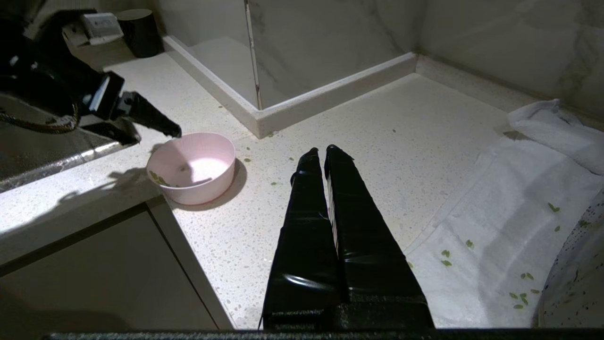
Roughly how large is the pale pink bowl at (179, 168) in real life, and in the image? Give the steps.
Real span ~ 12.1 cm
Edges: (146, 168), (234, 168)
Span in pixels = 234 - 146 = 88 px
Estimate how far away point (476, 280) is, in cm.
32.7
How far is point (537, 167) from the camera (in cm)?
43.8
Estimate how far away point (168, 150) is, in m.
0.452
